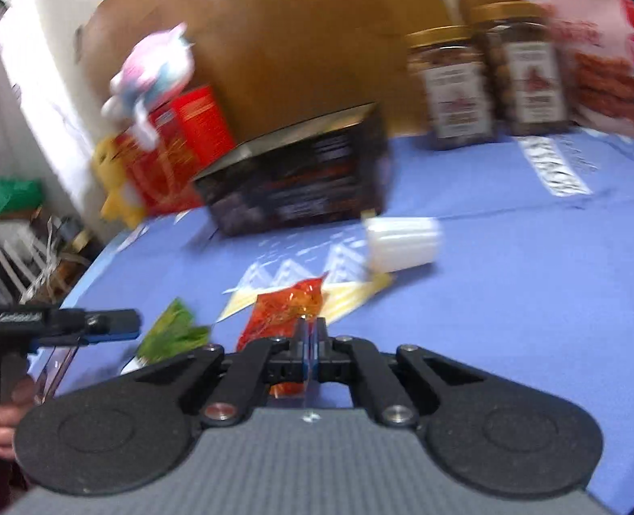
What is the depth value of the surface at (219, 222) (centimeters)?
32.6
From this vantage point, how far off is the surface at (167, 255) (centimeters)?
37.0
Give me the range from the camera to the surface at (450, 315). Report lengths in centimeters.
15.1
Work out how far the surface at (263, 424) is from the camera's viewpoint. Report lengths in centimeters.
5.3
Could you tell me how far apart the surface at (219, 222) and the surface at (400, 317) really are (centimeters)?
23.7
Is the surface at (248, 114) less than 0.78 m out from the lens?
Yes
